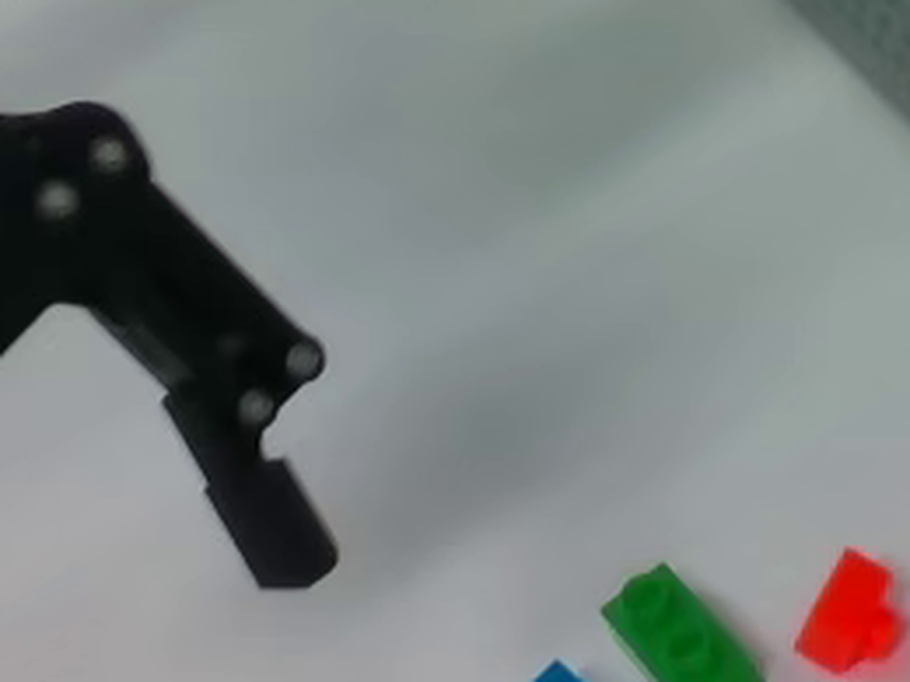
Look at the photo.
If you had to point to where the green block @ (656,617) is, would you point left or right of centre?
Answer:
right
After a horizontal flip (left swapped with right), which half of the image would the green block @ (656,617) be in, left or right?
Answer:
left
